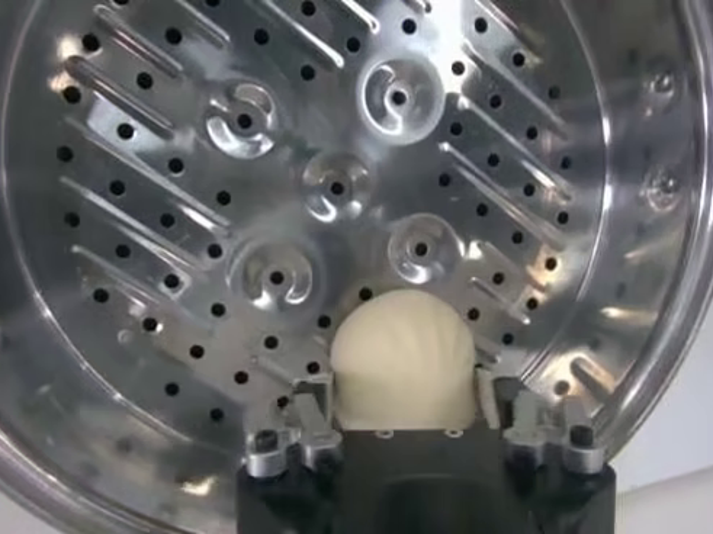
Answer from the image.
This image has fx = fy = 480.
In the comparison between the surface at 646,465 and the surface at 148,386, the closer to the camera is the surface at 148,386.
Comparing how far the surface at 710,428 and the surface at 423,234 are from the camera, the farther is the surface at 710,428.
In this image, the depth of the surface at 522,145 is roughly 24 cm.
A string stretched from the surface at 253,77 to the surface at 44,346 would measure 15 cm.
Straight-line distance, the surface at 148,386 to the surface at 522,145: 22 cm.
